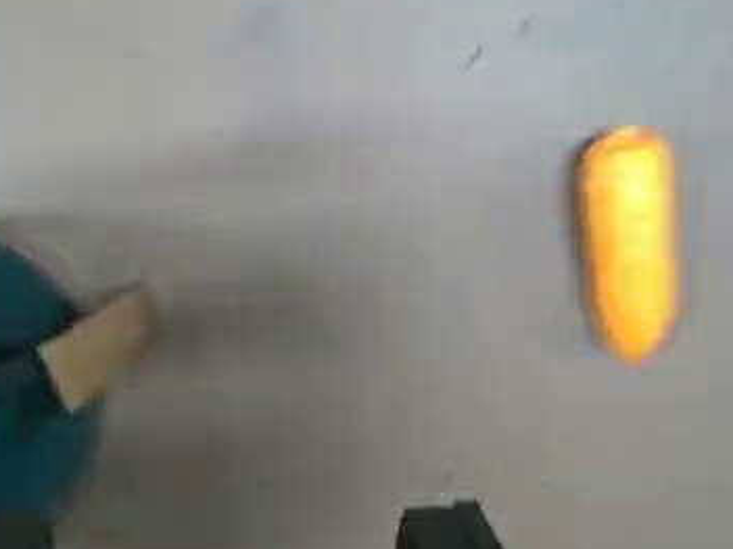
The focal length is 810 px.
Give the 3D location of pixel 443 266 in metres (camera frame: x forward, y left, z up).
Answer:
(0.507, -0.046, 0.005)

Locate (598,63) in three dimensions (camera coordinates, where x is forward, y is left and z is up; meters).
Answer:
(0.481, -0.133, 0.122)

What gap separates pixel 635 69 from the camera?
1.583 ft

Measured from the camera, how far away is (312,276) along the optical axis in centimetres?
50.7

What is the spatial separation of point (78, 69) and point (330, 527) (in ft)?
1.11

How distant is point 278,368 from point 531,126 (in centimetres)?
21.6

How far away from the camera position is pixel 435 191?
49.7 cm

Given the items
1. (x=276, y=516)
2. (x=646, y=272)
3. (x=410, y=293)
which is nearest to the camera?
(x=646, y=272)

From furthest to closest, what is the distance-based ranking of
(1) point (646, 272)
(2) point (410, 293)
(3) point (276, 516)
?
1. (3) point (276, 516)
2. (2) point (410, 293)
3. (1) point (646, 272)

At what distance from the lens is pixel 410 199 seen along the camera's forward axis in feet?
1.63

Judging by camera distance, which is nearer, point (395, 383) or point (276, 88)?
point (276, 88)

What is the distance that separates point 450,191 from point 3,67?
0.28m

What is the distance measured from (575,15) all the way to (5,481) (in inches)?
15.63

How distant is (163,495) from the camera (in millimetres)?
540

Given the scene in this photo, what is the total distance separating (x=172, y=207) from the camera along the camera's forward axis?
497 mm

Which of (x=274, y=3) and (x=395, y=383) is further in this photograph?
(x=395, y=383)

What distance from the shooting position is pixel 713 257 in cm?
50.7

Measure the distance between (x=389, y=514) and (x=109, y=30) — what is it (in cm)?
35.8

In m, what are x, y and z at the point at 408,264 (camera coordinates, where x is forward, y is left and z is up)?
(0.506, -0.025, 0.007)

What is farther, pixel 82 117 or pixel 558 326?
pixel 558 326

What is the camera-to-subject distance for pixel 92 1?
468 mm

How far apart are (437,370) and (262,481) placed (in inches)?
5.48

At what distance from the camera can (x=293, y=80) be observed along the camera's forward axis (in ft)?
1.58
